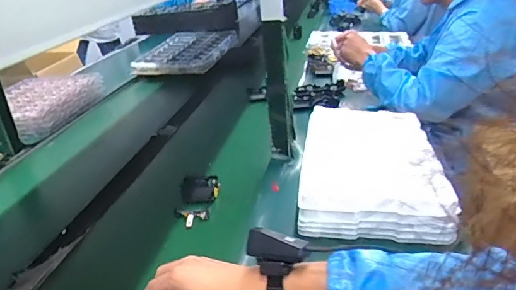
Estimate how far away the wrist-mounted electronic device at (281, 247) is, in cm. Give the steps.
Edge pixels: (247, 241), (309, 253)
True size ≈ 7.4 cm
Size in pixels = √((309 - 247)² + (253 - 241)²) = 63 px
Focal length ≈ 430 px
Distance = focal length · true size / size in pixels = 430 · 7.4 / 63 = 50.5 cm
